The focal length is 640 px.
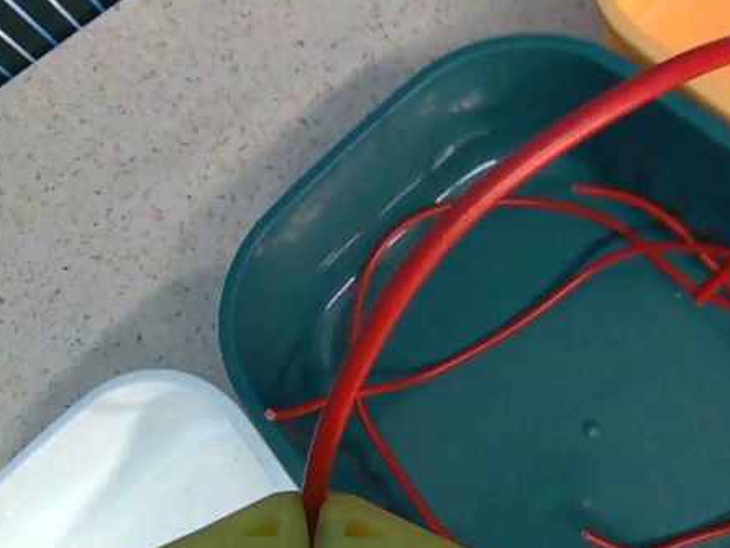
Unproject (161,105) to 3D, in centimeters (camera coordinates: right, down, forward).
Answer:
(-11.1, -9.2, 34.3)

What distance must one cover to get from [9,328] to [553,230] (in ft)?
0.911

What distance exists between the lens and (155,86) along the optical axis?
348 mm

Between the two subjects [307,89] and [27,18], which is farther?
[27,18]

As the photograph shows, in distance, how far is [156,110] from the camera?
342 millimetres

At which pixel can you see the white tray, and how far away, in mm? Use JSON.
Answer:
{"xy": [58, 514], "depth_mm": 256}

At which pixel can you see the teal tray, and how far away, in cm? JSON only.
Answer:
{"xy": [271, 261], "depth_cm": 23.2}

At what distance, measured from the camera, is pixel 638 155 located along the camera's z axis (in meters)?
0.230

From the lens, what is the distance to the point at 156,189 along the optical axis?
327 millimetres

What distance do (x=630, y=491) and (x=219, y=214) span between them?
0.696 ft

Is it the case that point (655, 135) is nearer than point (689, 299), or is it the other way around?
point (655, 135)

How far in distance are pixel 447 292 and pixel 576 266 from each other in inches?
1.98

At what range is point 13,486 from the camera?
22.9 centimetres

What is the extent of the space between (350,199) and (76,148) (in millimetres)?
196

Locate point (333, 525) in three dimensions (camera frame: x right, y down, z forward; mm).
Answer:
(-4, 31, 78)

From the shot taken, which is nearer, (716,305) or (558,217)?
(716,305)

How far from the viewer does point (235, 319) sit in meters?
0.218

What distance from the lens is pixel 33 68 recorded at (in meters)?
0.380

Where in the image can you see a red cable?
(486, 196)

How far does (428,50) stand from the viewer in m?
0.307
